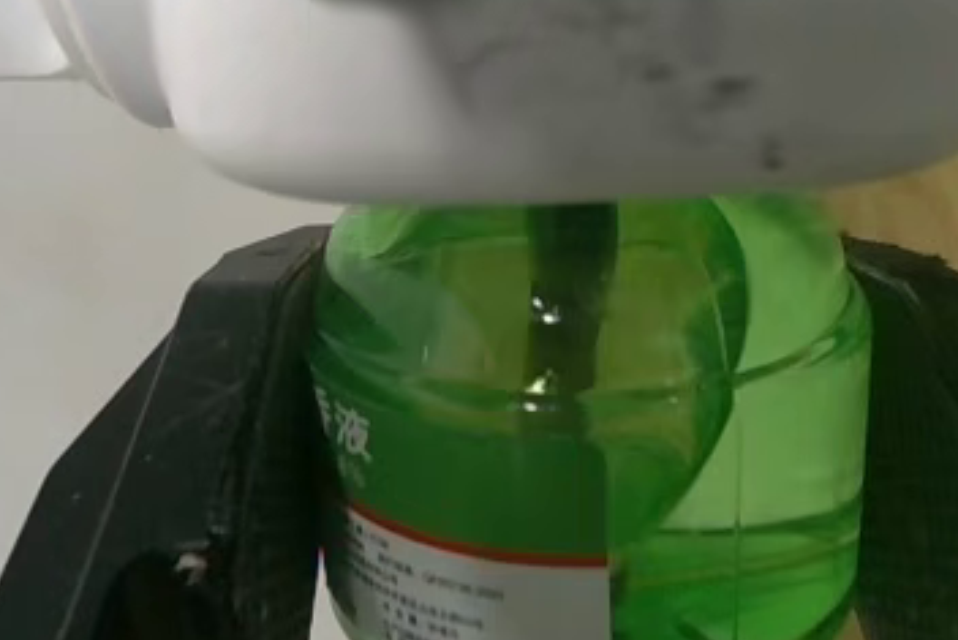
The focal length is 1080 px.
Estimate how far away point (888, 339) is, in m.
0.08
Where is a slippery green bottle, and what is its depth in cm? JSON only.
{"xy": [597, 409], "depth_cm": 6.5}
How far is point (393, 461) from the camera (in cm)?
6.9
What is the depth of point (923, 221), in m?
0.24
